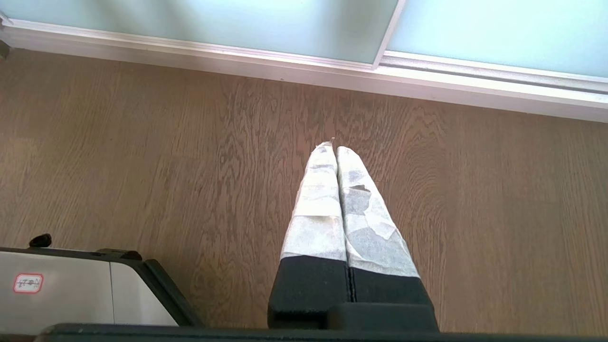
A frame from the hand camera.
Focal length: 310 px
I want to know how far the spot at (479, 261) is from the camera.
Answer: The camera is 69.7 cm from the spot at (479, 261).
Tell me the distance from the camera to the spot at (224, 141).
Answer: 72.4 cm, roughly.
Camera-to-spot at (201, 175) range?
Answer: The spot at (201, 175) sits about 70.1 cm away.
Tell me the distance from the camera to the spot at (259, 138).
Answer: Roughly 73.0 cm.
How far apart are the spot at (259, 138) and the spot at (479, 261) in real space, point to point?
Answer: The distance is about 58.4 cm.
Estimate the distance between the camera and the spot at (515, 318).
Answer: I'd say 67.2 cm.
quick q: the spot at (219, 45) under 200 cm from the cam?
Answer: Yes.
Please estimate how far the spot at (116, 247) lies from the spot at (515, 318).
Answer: Straight line: 88.8 cm.
